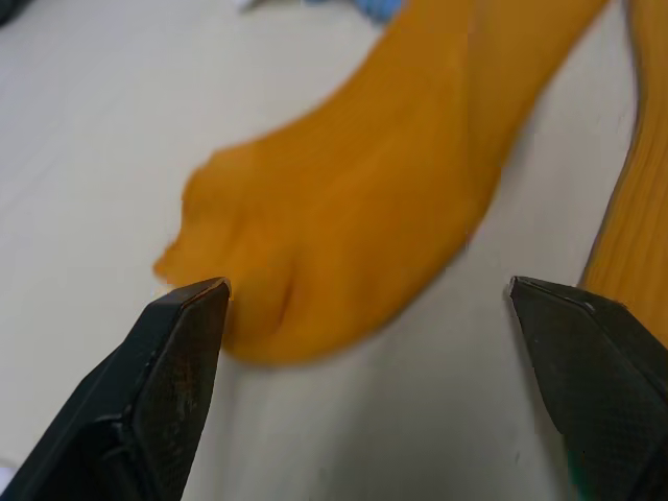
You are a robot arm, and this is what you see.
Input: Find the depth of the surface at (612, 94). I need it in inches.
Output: 5.2 inches
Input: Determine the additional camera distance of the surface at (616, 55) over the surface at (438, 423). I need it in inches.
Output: 1.8 inches
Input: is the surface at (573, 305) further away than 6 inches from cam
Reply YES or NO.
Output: NO
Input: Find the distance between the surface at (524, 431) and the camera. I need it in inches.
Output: 3.5 inches
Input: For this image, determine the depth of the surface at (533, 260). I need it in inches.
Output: 4.3 inches
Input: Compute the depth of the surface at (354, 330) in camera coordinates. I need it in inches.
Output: 4.2 inches
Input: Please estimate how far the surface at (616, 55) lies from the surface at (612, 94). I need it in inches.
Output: 0.8 inches
